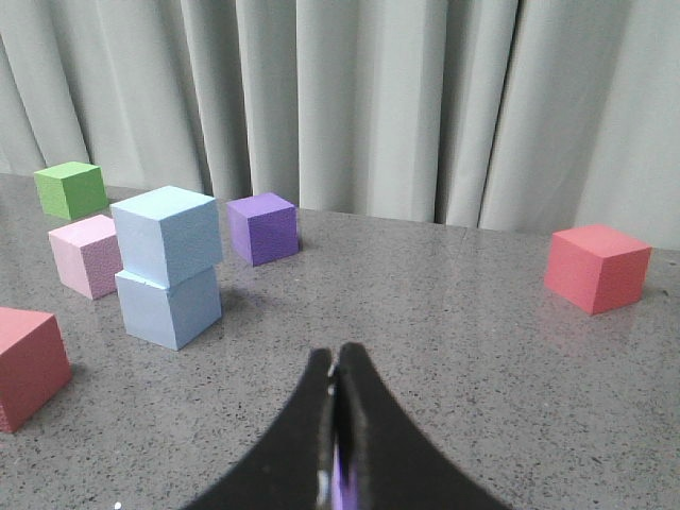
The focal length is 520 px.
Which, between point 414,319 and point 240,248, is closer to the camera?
point 414,319

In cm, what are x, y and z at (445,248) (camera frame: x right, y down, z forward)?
(12.9, 0.6, 62.0)

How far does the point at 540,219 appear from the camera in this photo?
674 mm

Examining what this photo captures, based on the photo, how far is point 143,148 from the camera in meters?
0.802

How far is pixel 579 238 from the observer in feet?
1.637

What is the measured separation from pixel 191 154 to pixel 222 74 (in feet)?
0.427

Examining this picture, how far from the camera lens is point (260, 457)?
0.073 m

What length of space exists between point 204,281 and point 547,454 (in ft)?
0.983

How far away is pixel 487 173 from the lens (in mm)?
657

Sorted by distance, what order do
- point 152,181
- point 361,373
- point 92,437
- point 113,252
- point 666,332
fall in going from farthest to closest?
point 152,181
point 113,252
point 666,332
point 92,437
point 361,373

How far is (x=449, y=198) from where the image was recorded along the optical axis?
26.88 inches

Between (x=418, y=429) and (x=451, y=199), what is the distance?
2.038ft

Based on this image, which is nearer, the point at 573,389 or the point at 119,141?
the point at 573,389

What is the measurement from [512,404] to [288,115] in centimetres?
51.4

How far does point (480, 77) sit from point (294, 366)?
0.392 meters

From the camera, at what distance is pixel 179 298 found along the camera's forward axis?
1.428ft

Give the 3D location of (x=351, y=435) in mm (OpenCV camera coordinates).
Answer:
(2, 31, 86)

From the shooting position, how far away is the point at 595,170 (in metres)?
0.647

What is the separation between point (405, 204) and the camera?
70.1cm

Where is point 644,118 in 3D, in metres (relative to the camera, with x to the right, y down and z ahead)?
(0.344, -0.139, 0.591)

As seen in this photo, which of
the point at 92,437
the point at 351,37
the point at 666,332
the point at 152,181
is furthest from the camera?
the point at 152,181

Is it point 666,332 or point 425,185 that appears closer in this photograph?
point 666,332
